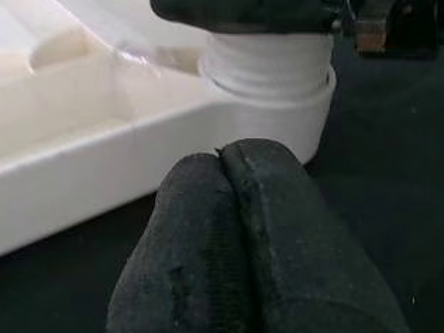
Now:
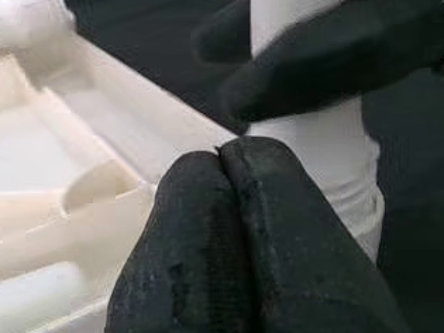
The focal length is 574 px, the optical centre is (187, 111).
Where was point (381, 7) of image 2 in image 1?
moved
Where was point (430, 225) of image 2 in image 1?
[375, 121]
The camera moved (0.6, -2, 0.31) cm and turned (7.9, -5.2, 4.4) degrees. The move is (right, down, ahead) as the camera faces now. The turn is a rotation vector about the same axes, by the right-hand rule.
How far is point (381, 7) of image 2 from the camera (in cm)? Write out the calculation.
In image 1: it moved, so can't triangulate
Depth by eye ≈ 16.5 cm
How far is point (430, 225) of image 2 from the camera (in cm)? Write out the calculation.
In image 1: (375, 121)
Lens distortion: small
Corrected for the turn = (375, 121) rotated by (-7.9, 5.2, -4.4) degrees = (440, 185)
Disparity in y = 185 - 225 = -40 px
Pixels from centre = 185 - 111 = 74 px
Depth = (focal length * move down - pixels from centre * move ahead) / disparity = (574 * (-2) - 74 * 0.31) / (-40) = (-1148 - 22.94) / (-40) = -1170.94 / (-40) = 29.3 cm
